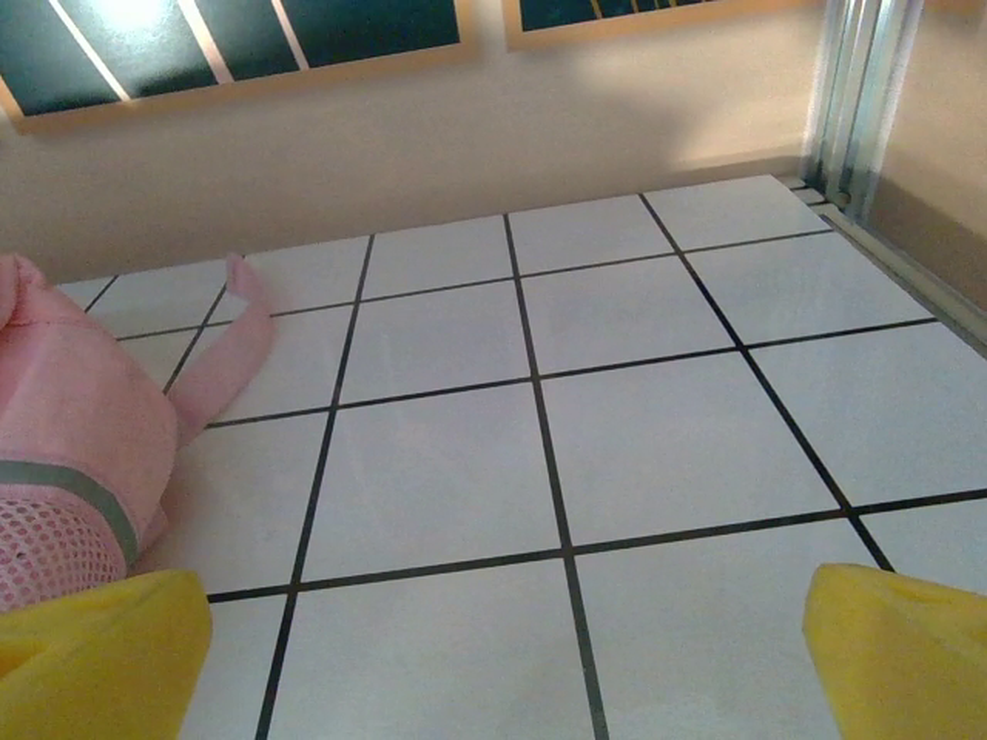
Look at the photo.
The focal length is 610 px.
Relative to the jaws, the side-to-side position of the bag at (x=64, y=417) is 5.7 inches to the left.
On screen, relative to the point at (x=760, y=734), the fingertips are higher.
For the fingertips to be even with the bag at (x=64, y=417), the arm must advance 4.1 inches.
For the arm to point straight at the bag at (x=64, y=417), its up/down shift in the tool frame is 1.2 inches down.
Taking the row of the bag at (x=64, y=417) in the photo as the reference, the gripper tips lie below it.
